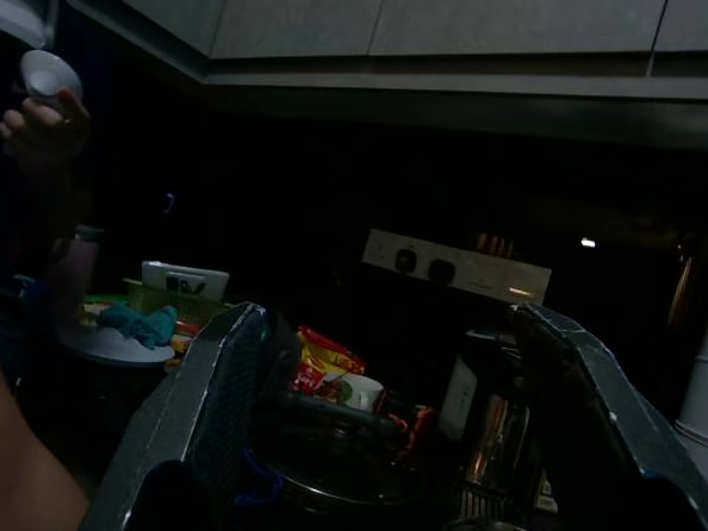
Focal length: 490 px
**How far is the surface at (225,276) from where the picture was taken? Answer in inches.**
41.6 inches

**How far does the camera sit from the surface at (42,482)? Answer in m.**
0.346 meters

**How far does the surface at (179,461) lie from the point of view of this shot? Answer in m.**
0.065 meters

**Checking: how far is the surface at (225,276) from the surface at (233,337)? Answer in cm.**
100.3 centimeters

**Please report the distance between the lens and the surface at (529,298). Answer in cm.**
91.6 centimeters

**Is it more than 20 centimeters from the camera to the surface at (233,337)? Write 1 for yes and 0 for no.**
0

